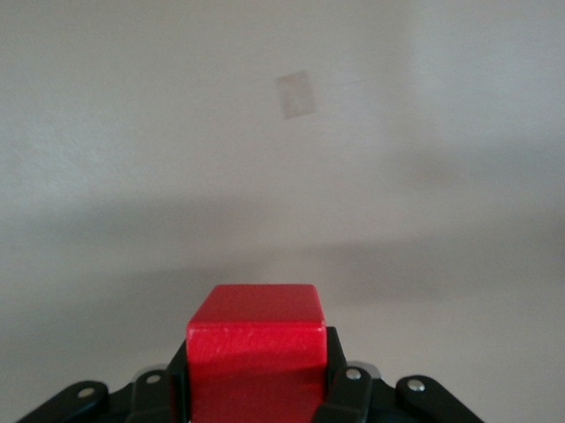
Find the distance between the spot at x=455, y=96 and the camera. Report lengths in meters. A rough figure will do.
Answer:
Around 0.24 meters
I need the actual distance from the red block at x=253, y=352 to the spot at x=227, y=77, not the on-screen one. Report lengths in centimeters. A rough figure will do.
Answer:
Around 19 centimeters
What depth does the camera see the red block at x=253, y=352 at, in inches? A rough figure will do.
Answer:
Around 5 inches
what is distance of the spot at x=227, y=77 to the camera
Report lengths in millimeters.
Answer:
Around 236 millimeters
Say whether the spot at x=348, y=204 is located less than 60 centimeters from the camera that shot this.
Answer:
Yes
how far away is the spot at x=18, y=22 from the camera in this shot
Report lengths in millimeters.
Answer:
Around 226 millimeters
